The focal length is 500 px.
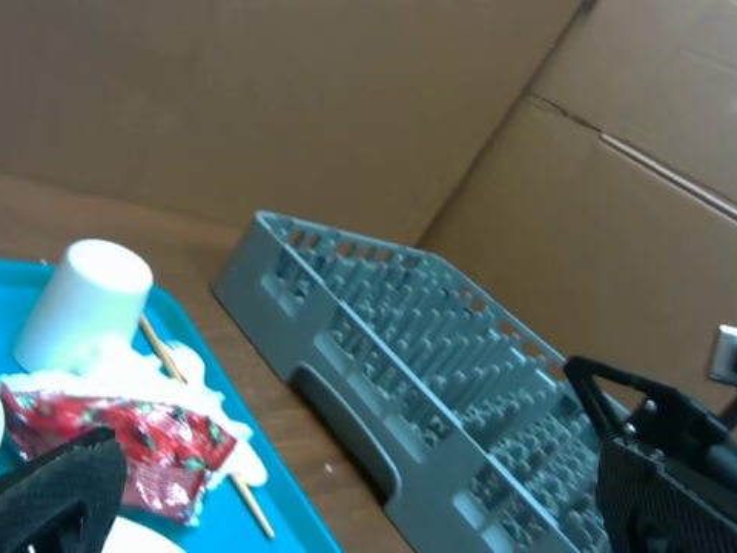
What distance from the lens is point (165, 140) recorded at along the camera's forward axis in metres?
0.62

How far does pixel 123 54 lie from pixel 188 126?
0.12 meters

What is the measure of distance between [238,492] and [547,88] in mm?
975

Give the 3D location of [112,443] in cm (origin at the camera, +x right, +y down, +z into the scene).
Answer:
(-4.8, 3.1, 9.2)

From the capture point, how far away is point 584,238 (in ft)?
3.11

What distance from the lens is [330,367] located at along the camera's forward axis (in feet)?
1.54

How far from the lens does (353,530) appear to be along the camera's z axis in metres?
0.38

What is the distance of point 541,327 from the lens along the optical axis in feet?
3.21

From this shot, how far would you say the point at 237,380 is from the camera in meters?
0.45

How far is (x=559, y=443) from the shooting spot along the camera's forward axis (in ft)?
2.03

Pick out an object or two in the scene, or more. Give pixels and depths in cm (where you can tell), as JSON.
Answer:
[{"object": "cup", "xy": [85, 300], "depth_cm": 31.5}, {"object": "wrapper", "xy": [122, 438]}]

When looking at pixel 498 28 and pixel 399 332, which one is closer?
pixel 399 332

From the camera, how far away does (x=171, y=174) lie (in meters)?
0.66

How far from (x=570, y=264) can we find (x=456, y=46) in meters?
0.45

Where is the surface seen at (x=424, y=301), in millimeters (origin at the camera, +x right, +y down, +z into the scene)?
(92, 42, 827)

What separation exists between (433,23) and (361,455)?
65.3 centimetres

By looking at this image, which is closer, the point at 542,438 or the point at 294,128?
the point at 542,438

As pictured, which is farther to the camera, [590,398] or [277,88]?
[277,88]
